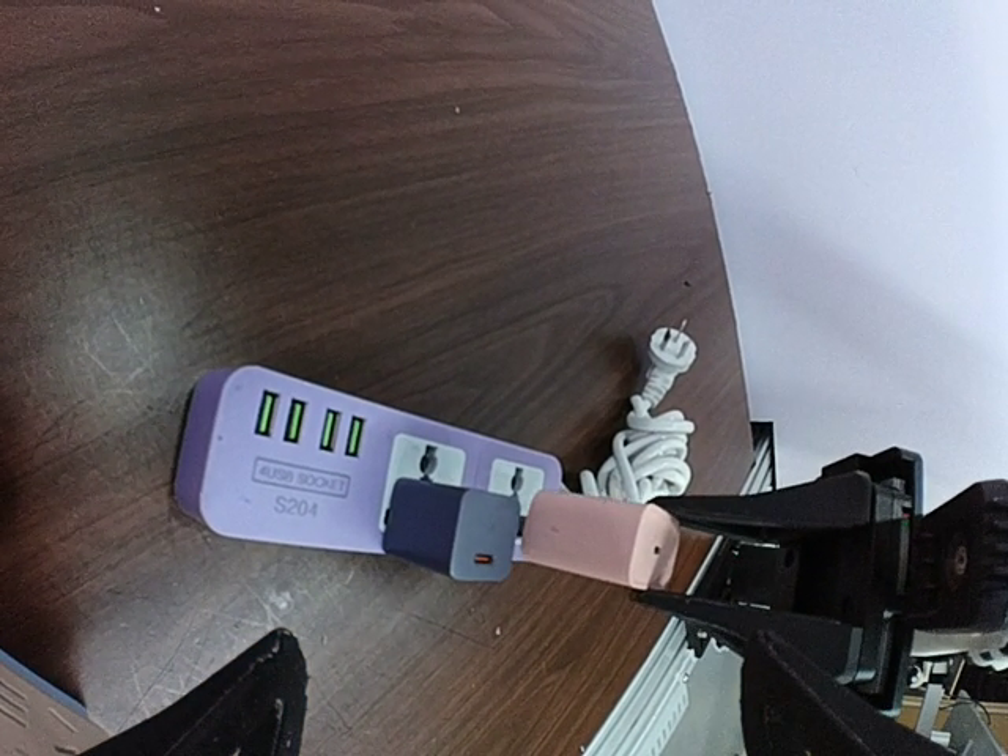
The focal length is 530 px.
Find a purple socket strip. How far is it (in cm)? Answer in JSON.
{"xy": [289, 460], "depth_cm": 14.3}
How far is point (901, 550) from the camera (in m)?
0.146
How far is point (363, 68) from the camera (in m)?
0.193
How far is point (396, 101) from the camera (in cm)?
20.8
